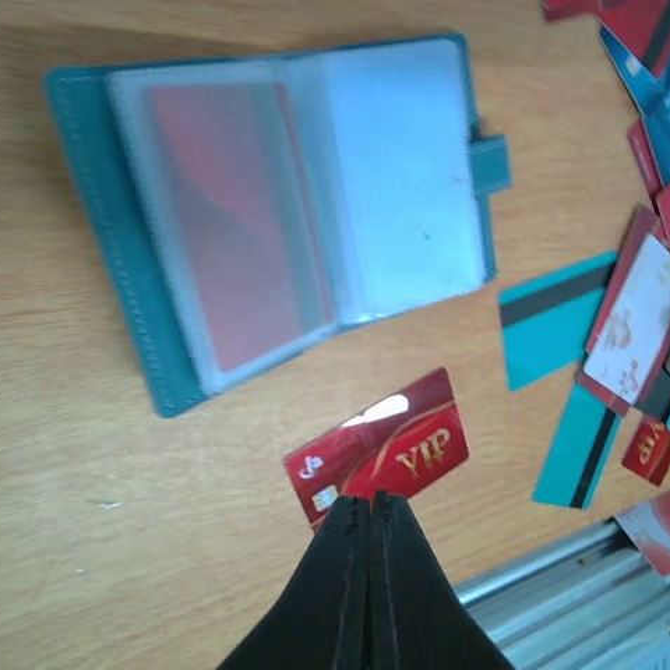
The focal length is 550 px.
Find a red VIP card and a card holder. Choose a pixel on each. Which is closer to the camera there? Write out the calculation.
Red VIP card: at (405, 440), depth ≈ 24.9 cm
Card holder: at (334, 289), depth ≈ 20.5 cm
Comparison: 20.5 < 24.9
Closer: card holder
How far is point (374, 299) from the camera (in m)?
0.212
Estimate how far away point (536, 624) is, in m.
0.324
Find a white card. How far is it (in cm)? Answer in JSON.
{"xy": [619, 363], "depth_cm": 30.7}
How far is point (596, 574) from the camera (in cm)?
34.9
